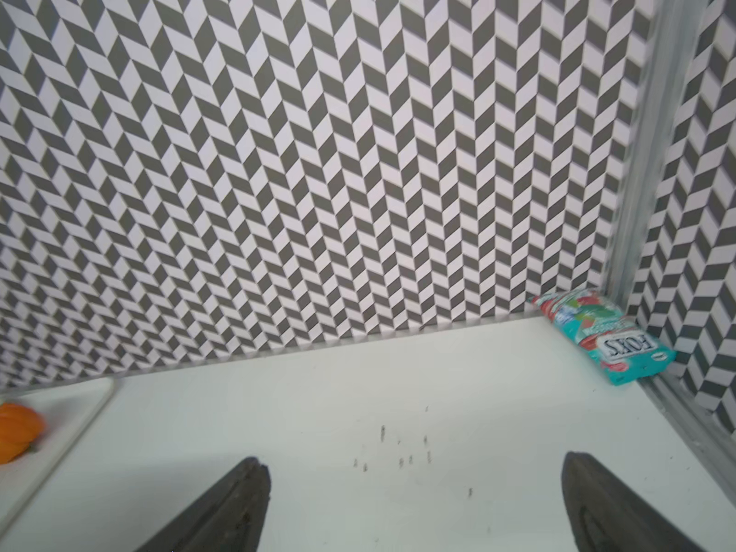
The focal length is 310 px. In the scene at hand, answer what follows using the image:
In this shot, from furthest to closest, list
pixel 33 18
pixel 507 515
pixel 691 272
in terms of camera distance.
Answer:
pixel 33 18 → pixel 691 272 → pixel 507 515

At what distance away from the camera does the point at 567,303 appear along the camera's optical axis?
0.434 meters

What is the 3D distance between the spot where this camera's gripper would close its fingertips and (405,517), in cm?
24.7

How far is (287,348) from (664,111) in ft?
1.980

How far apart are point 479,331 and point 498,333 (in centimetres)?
2.8

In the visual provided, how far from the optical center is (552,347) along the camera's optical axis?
1.343 ft

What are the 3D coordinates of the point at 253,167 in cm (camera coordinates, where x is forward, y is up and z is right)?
(42.1, 13.1, -14.6)

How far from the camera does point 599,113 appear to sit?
355 mm

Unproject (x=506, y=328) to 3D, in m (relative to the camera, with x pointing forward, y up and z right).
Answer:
(0.458, -0.077, 0.217)

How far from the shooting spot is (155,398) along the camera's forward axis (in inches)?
19.79

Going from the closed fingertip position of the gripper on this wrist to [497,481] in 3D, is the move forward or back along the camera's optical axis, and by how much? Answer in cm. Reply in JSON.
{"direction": "forward", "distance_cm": 19.4}

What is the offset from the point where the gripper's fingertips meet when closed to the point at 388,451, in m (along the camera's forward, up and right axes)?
(0.245, -0.129, 0.011)

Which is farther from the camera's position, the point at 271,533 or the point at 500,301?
the point at 500,301

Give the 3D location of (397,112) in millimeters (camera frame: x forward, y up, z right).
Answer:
(374, 183, 38)

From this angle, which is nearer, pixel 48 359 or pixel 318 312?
pixel 318 312

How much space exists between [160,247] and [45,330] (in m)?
0.291

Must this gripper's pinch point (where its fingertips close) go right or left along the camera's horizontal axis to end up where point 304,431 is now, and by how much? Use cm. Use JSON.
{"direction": "left", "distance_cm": 9.0}

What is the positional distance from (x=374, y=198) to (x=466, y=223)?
5.36 inches

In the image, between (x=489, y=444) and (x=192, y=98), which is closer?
(x=489, y=444)

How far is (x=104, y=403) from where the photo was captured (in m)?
0.518

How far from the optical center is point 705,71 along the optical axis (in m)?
0.282

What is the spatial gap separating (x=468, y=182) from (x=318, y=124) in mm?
204

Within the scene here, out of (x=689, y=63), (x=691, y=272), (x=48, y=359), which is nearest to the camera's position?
(x=689, y=63)

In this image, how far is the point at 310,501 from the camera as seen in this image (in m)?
0.313

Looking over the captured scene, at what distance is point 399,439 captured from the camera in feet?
1.137

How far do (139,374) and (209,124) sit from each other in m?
0.425

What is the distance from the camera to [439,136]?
15.09 inches
